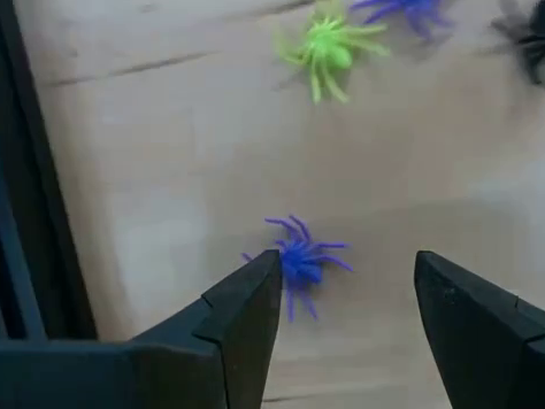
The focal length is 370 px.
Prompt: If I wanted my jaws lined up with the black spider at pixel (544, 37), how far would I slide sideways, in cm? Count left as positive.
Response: -5.6

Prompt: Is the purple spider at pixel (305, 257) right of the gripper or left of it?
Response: left

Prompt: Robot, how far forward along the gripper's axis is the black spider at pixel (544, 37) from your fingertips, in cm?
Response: 2.1

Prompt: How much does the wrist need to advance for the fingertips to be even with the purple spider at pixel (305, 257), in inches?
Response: 0.5

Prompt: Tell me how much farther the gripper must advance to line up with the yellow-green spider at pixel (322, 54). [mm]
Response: 26

